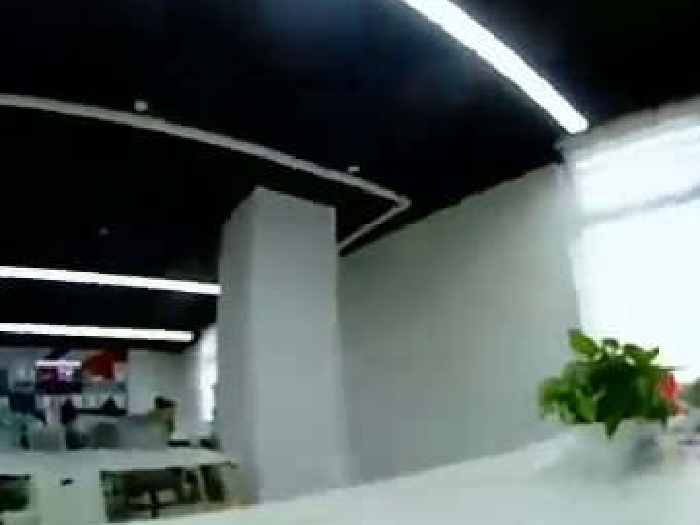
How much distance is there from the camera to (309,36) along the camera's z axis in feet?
7.056

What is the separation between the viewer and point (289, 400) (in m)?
2.993

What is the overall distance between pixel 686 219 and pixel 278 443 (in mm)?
3023

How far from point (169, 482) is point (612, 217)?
356.4 cm

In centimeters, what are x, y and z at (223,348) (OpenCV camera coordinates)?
(-103.7, 63.2, 336.6)

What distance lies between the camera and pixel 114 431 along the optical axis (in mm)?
3100

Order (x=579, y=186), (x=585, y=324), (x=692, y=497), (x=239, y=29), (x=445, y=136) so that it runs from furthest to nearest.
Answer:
(x=445, y=136) > (x=579, y=186) > (x=585, y=324) > (x=239, y=29) > (x=692, y=497)

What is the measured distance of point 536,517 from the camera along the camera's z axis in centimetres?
59.9

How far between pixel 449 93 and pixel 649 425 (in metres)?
2.277

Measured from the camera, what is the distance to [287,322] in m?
3.185

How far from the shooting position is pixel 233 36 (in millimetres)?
2096

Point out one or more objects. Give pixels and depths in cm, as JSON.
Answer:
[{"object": "potted plant", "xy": [606, 386], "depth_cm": 89.3}]

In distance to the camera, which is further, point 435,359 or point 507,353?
point 435,359

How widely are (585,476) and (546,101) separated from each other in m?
2.068

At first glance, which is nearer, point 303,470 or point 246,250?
point 303,470

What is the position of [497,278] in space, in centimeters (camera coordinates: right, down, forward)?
(102.1, 10.5, 292.7)

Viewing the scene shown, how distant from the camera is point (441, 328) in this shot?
3195 millimetres

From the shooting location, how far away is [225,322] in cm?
339.2
